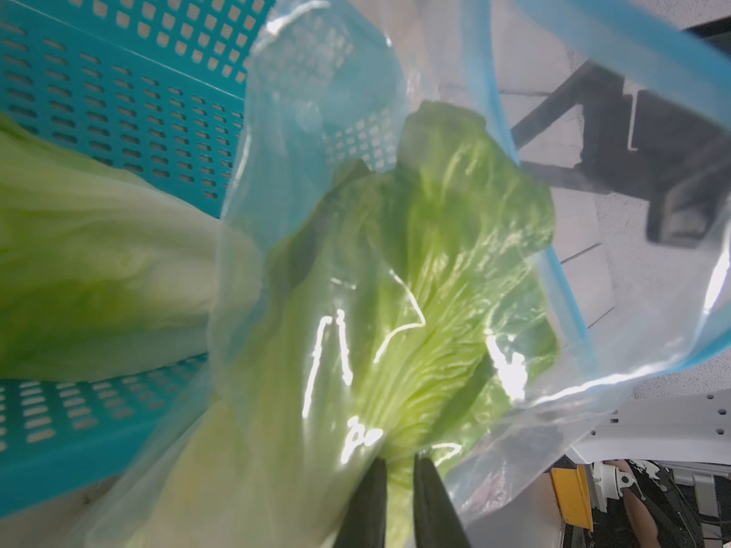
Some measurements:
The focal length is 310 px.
The surface at x=64, y=333 lies at roughly 13cm from the camera.
Measured in 3D, the distance from the surface at x=35, y=234 to the surface at x=167, y=266 is 4cm.
The real-world distance between the surface at x=57, y=369 and the surface at x=64, y=333 is approximately 2cm.
The scene depth at the surface at x=167, y=266 is 15cm.
The camera's distance to the surface at x=117, y=81 comes out to 22cm.
